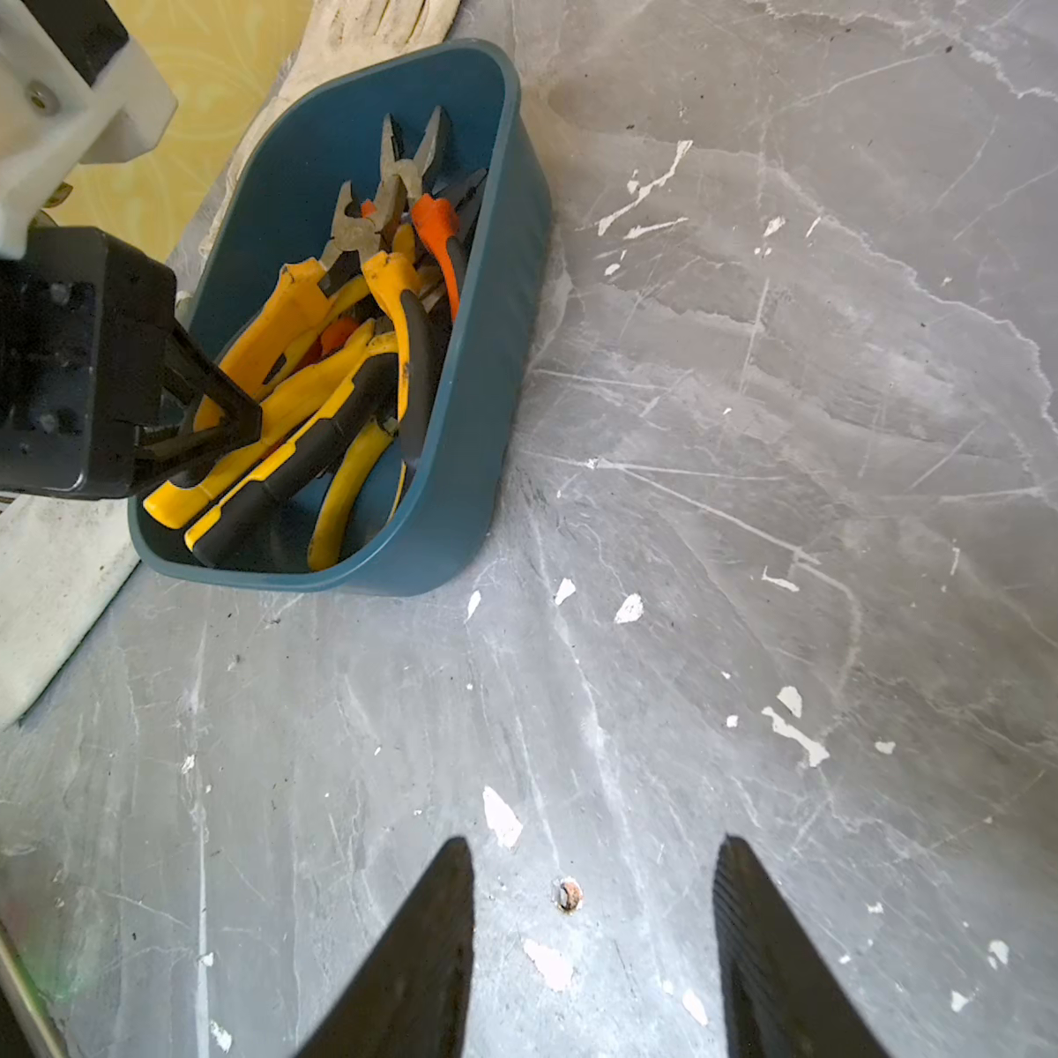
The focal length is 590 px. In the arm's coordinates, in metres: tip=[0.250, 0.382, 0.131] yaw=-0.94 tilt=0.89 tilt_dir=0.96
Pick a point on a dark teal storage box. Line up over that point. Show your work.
Dark teal storage box: pixel (407, 553)
Going straight down, the gripper lands at: (717, 823)
Error right in the picture ≈ -0.097 m
Error up in the picture ≈ 0.084 m
Picture right, in the arm's axes = (cos(yaw), sin(yaw)) = (cos(-0.94), sin(-0.94)) = (0.590, -0.808)
Picture up, in the arm's axes = (-sin(yaw), cos(yaw)) = (0.808, 0.590)
Move = error right · picture right + error up · picture up = -0.097 · (0.590, -0.808) + 0.084 · (0.808, 0.590) = (0.011, 0.128) m
Goal = tip + move = (0.250, 0.382) + (0.011, 0.128) = (0.261, 0.510) m
Distance to move = √(0.011² + 0.128²) = 0.128 m
Lined up already (within 0.02 m)? 0.128 ≥ 0.02, so no
